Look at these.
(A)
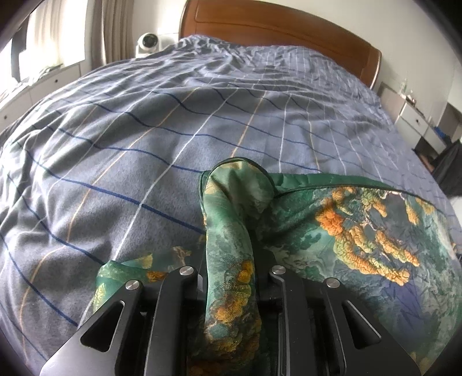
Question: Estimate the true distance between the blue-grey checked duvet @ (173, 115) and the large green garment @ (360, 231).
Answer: 21 centimetres.

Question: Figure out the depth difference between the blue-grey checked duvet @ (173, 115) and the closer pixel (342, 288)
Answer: 11 centimetres.

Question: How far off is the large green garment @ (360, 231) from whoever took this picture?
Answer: 11 centimetres.

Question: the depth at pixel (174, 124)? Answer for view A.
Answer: 17 centimetres.

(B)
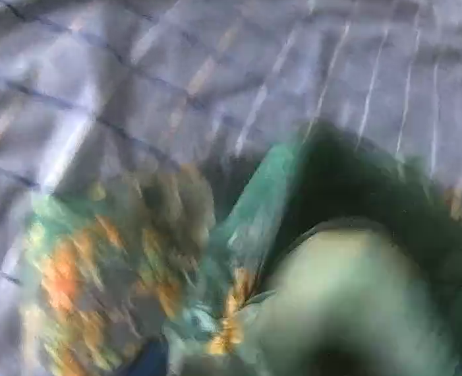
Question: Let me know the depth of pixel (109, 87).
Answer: 23 centimetres.

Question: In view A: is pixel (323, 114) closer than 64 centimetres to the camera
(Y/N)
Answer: Y.

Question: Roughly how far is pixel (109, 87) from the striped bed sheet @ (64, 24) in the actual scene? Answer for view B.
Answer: 5 centimetres.

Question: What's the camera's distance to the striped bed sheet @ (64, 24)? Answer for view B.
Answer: 23 centimetres.

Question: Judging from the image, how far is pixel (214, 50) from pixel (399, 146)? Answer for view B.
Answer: 19 centimetres.

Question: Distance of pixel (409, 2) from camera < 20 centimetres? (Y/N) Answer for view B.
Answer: N.

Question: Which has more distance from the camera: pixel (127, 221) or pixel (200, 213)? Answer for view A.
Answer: Pixel (200, 213).

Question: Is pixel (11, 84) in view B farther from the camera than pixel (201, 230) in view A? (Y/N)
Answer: Y.

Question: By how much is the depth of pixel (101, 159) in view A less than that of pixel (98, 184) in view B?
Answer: 9 centimetres.

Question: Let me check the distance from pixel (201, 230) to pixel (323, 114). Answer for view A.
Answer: 36 centimetres.

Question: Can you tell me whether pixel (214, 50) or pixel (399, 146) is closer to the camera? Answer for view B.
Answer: Pixel (214, 50).

